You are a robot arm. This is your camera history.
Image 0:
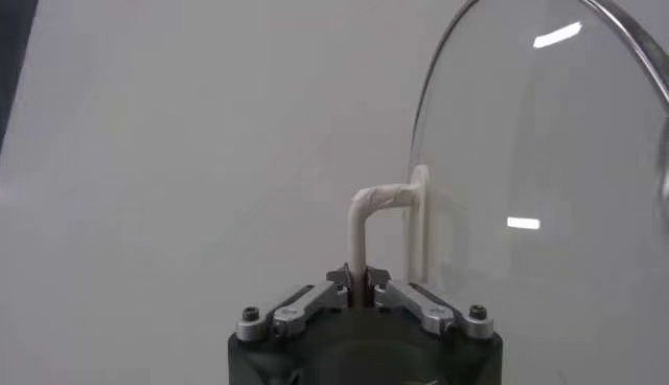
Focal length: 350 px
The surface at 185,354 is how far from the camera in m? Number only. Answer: 0.598
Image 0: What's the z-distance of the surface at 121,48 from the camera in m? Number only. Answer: 0.680
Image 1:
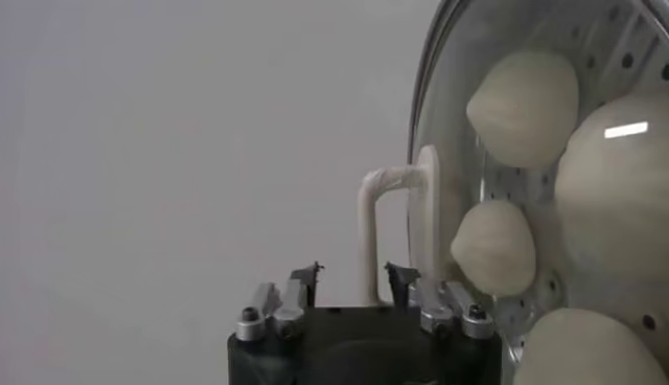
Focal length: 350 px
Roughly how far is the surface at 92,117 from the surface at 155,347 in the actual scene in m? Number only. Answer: 0.339
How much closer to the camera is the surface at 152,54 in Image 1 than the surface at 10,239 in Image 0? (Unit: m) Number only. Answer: 0.253
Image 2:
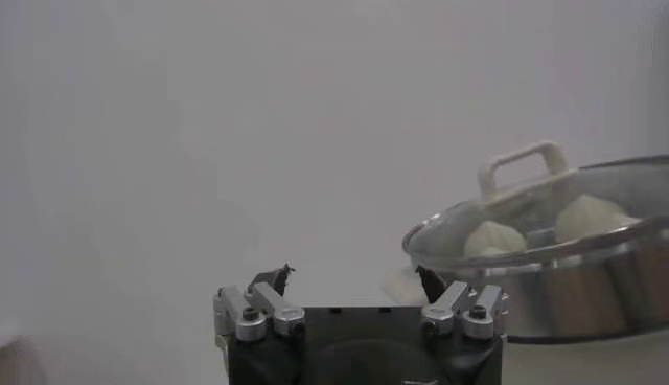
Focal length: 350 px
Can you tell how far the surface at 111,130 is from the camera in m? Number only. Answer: 0.579
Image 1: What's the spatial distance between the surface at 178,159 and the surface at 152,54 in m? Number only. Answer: 0.162
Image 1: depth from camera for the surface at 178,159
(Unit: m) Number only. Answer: 0.493
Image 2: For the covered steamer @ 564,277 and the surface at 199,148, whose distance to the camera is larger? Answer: surface at 199,148
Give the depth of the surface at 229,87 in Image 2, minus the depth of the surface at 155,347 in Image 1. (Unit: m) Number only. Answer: 0.124
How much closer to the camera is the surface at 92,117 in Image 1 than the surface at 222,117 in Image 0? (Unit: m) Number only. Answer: 0.098
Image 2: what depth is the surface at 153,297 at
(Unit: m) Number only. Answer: 0.604
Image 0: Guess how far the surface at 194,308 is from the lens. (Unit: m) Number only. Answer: 0.592
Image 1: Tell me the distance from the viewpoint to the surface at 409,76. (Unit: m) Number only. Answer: 0.531
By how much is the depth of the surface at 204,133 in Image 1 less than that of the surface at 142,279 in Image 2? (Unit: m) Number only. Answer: 0.099
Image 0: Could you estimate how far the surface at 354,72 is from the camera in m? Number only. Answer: 0.529
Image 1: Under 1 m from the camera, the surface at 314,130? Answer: Yes
